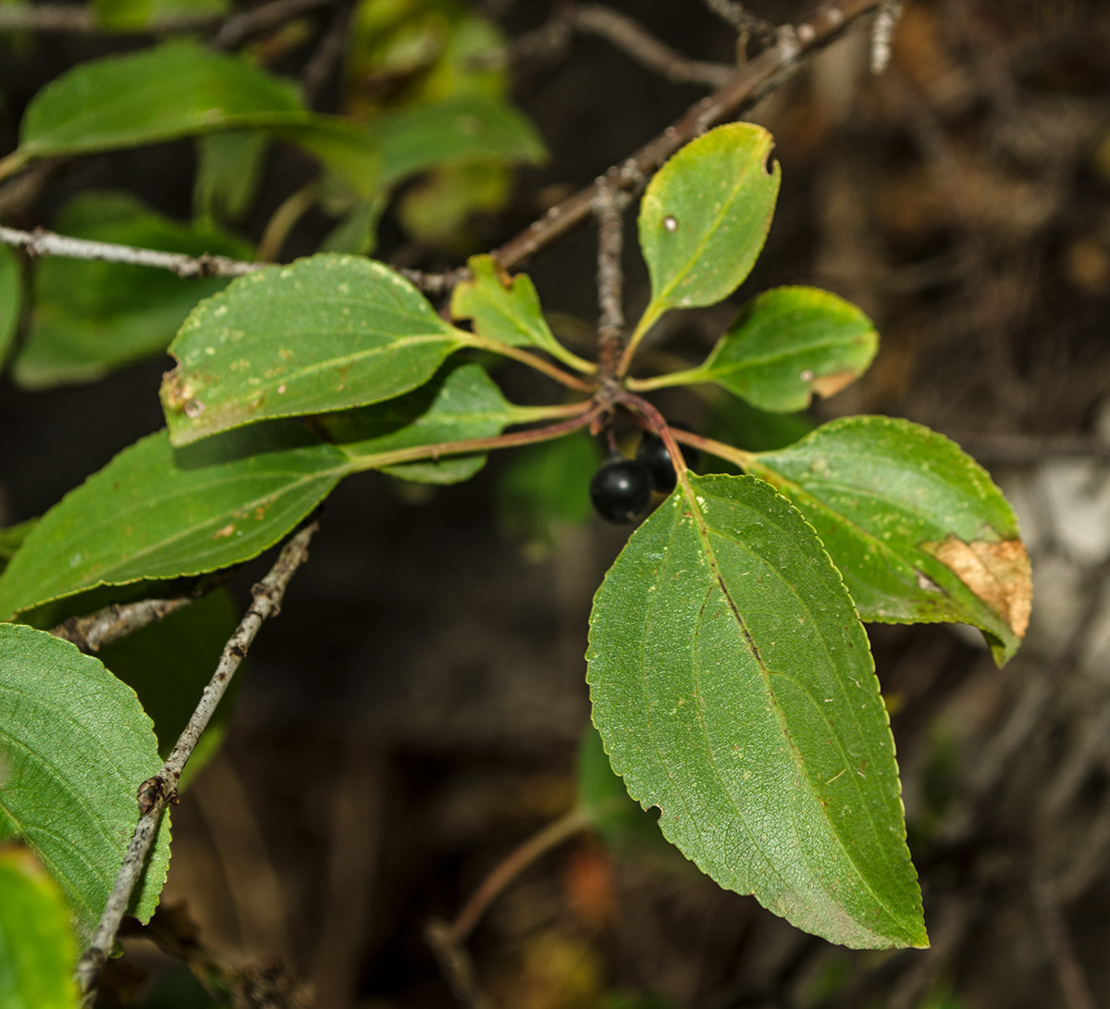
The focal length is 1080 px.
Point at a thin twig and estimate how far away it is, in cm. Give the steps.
Position in the image: (610, 277)
Endpoints: (610, 186), (610, 375)
Size in the image = 375 - 186 = 189 px
Actual size: about 2.3 cm
Depth = focal length * actual size / size in the image = 1080 * 2.3 / 189 = 13.1 cm
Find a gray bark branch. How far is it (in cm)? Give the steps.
Position in the image: (116, 621)
Endpoints: (55, 637), (192, 599)
Size in the image = sqrt((192 - 55)^2 + (637 - 599)^2) = 142 px
Actual size: about 1.6 cm
Depth = focal length * actual size / size in the image = 1080 * 1.6 / 142 = 12.2 cm
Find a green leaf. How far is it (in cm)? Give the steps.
Position in the image: (754, 713)
Endpoints: (664, 503), (857, 946)
Size in the image = sqrt((857 - 664)^2 + (946 - 503)^2) = 483 px
Actual size: about 4.7 cm
Depth = focal length * actual size / size in the image = 1080 * 4.7 / 483 = 10.5 cm
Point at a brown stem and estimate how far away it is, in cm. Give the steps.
Position in the image: (487, 442)
Endpoints: (359, 467), (603, 409)
Size in the image = sqrt((603 - 359)^2 + (467 - 409)^2) = 251 px
Actual size: about 2.9 cm
Depth = focal length * actual size / size in the image = 1080 * 2.9 / 251 = 12.5 cm
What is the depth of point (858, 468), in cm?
12.2
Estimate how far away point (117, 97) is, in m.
0.16
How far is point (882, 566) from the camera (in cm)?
11.8
